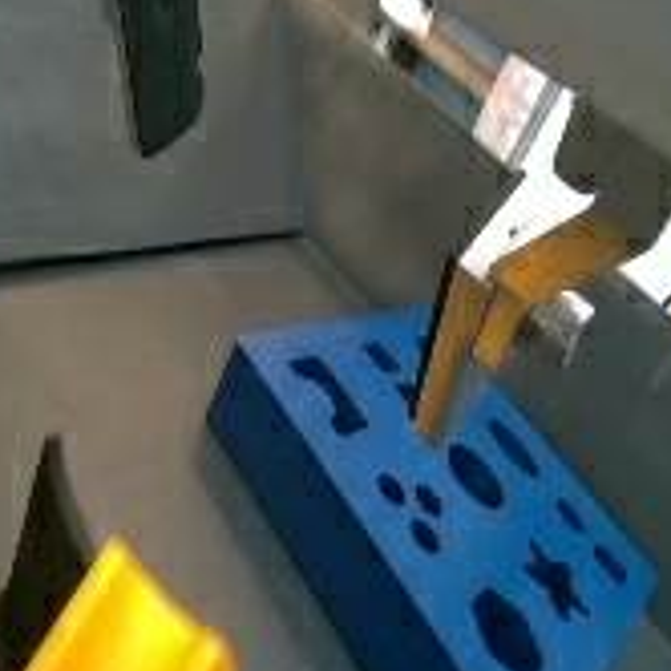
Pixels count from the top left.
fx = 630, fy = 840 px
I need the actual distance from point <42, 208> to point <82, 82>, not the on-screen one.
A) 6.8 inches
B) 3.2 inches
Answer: B
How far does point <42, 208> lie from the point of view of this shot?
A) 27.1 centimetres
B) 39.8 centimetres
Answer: B
